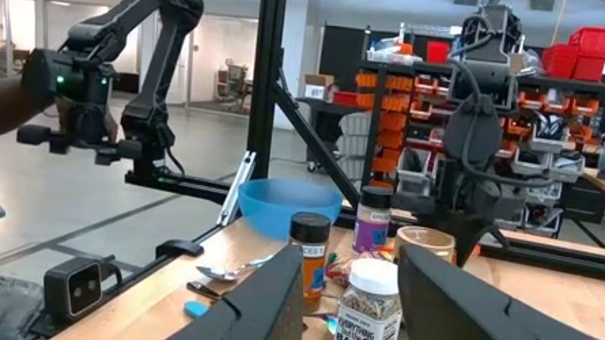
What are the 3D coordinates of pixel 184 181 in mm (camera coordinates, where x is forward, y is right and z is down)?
(882, -237, 24)

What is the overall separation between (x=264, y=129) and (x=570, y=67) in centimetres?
186.1

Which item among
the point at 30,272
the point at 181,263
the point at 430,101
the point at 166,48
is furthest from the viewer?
the point at 430,101

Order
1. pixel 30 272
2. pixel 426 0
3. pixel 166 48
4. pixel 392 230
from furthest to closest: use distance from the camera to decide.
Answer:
1. pixel 426 0
2. pixel 30 272
3. pixel 166 48
4. pixel 392 230

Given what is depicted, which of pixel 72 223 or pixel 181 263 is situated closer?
pixel 181 263

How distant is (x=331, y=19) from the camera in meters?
4.880

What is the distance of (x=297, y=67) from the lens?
4.919 m

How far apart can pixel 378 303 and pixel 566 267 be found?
1.621 feet

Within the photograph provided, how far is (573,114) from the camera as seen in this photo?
2.058m

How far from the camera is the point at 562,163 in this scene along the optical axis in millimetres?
2073

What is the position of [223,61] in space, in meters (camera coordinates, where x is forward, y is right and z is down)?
(4.997, -0.887, -1.212)

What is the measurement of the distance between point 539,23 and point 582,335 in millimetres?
5303

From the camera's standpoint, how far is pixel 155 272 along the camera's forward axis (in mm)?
535

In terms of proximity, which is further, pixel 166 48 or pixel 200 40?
pixel 200 40

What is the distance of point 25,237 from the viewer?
98.02 inches

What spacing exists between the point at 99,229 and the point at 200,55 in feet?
9.167

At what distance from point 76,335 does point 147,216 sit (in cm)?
276.3

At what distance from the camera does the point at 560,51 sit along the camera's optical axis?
2.064 m

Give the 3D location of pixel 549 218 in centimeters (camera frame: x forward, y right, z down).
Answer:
(212.5, 121.2, 23.7)

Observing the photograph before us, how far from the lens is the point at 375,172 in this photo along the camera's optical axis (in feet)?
9.630

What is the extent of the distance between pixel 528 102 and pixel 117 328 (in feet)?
7.059

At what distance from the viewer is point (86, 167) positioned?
13.182 feet

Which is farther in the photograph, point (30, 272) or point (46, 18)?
point (46, 18)
